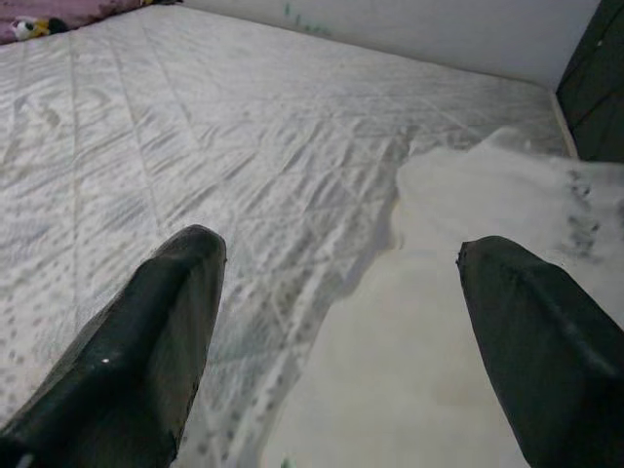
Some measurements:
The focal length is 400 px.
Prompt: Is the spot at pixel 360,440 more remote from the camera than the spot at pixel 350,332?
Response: Nope.

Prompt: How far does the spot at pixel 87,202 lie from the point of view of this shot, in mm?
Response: About 550 mm.

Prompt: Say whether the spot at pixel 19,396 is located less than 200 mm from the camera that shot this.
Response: Nope.

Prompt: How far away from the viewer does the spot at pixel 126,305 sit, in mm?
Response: About 63 mm.

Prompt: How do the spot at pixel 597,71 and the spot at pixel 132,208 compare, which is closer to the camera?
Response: The spot at pixel 132,208.

